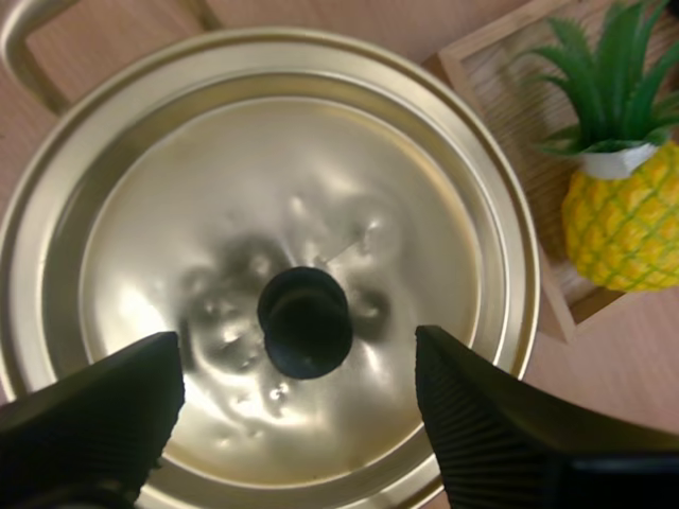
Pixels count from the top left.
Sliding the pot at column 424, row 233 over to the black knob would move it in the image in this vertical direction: down.
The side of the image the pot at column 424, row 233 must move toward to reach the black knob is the left.
